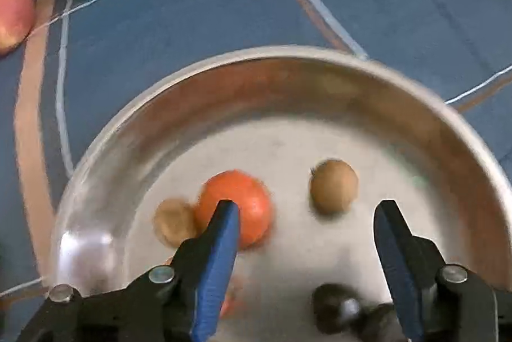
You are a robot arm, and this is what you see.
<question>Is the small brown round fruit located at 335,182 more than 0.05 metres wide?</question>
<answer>No</answer>
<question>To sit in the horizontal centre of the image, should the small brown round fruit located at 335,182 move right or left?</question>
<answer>left</answer>
